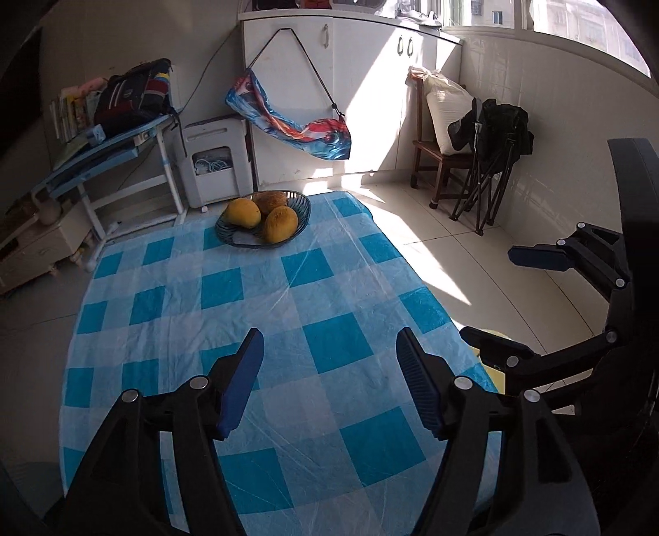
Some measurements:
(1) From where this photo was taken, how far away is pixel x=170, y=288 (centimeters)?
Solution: 28.9 centimeters
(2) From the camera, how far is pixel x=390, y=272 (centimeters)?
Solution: 30.4 centimeters
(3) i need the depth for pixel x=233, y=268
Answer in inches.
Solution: 12.5 inches
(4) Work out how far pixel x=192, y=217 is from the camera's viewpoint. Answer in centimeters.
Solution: 118.3 centimeters
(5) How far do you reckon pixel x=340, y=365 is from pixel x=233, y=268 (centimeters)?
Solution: 18.8 centimeters
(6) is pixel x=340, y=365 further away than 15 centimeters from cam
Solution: yes
